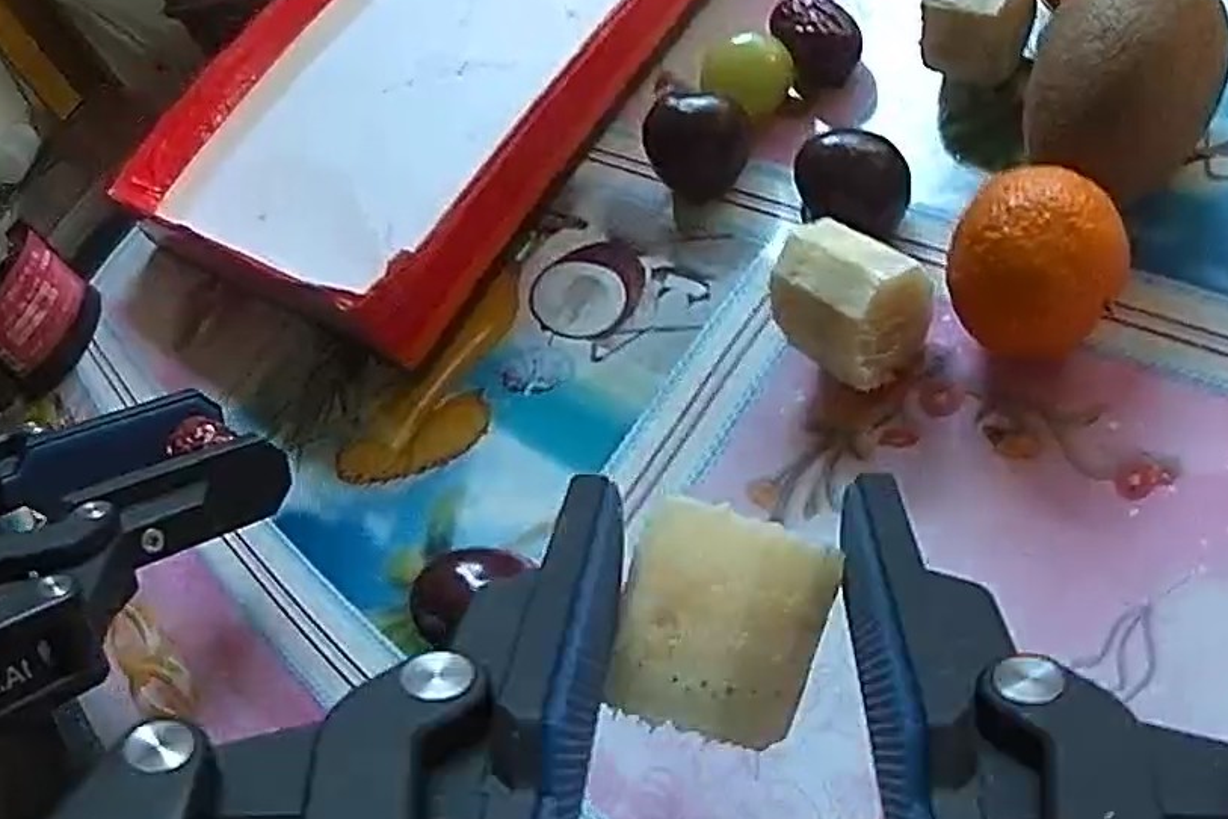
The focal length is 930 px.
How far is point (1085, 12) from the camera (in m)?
0.172
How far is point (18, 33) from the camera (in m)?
1.470
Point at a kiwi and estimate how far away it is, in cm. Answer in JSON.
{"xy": [1133, 50], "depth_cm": 16.4}
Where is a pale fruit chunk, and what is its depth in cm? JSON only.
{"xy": [722, 609], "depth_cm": 10.4}
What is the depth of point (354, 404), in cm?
22.9
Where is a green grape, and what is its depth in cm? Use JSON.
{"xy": [748, 70], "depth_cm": 23.4}
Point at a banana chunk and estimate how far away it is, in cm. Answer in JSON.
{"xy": [974, 9], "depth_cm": 20.4}
